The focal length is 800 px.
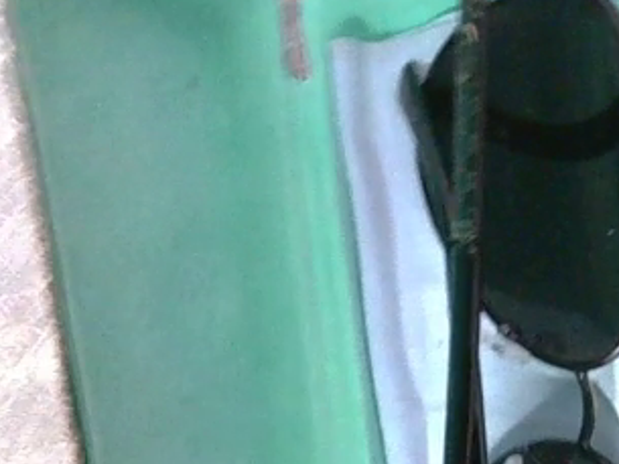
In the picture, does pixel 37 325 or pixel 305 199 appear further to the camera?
pixel 305 199

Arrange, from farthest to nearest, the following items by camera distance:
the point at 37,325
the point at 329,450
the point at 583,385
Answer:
the point at 329,450 → the point at 583,385 → the point at 37,325

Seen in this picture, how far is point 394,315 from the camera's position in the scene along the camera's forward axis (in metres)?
0.154

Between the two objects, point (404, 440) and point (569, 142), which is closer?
point (569, 142)

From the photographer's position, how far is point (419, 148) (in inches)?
5.78

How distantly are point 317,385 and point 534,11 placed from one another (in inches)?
3.06

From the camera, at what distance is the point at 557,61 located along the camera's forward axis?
4.70 inches

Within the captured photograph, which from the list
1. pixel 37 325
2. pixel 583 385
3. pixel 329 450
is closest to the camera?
pixel 37 325

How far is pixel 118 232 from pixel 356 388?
5.8 centimetres

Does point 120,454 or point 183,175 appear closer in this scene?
point 120,454

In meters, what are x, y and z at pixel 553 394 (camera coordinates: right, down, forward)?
(0.042, 0.028, 0.131)

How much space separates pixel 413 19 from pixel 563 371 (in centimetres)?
7.1

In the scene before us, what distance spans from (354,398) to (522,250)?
0.049 meters

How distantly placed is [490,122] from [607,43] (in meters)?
0.021

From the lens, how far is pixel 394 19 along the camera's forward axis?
0.503 ft

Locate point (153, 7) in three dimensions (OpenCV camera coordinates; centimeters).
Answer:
(-2.4, -3.6, 13.5)

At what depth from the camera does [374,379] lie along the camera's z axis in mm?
156

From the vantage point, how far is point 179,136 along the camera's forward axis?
0.135 m

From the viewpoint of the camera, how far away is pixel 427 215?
0.148 metres

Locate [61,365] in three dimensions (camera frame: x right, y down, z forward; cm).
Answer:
(-3.1, 1.7, 10.2)

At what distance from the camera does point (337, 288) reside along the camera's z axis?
15.5 centimetres

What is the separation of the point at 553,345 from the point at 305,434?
52mm

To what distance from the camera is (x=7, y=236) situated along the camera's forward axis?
0.339ft
